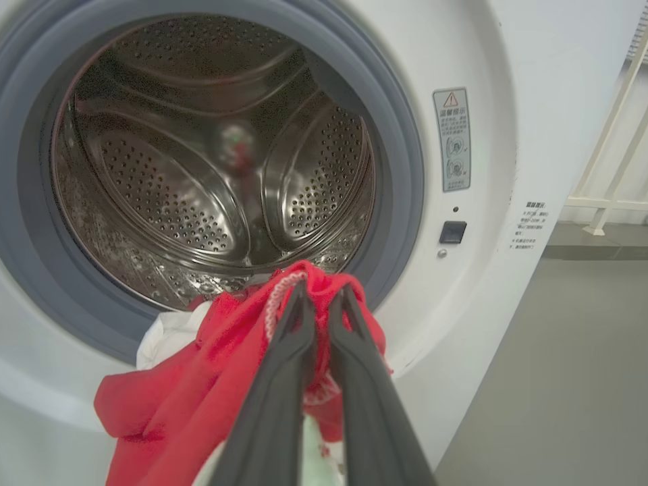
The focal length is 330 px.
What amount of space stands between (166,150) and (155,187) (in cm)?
7.0

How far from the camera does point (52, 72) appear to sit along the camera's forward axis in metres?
0.19

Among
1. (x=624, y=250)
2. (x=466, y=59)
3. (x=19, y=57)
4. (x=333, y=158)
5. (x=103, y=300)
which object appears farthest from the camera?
(x=624, y=250)

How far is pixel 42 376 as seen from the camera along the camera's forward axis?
0.28 m

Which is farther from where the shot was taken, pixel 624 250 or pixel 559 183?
pixel 624 250

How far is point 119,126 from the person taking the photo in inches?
20.72

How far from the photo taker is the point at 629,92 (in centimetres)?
129.1

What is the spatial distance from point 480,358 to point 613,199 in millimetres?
1486

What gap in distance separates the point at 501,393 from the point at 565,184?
0.63 meters

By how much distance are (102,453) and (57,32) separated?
372 millimetres

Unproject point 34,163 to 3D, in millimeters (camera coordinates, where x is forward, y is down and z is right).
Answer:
(230, -58, -208)

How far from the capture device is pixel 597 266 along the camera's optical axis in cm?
137.4

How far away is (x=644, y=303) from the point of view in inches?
44.58

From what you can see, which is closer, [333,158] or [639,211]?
[333,158]

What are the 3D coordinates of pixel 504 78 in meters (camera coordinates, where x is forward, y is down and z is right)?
(0.233, -0.115, 0.127)

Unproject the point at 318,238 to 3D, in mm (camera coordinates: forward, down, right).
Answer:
(609, -6, -8)

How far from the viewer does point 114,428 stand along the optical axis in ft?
0.64

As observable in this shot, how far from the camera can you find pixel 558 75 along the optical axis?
0.24 meters

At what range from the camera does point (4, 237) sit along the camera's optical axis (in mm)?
224

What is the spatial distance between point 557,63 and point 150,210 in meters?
0.60

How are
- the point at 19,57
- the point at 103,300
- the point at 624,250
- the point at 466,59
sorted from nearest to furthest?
1. the point at 19,57
2. the point at 466,59
3. the point at 103,300
4. the point at 624,250

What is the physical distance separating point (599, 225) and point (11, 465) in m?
1.90
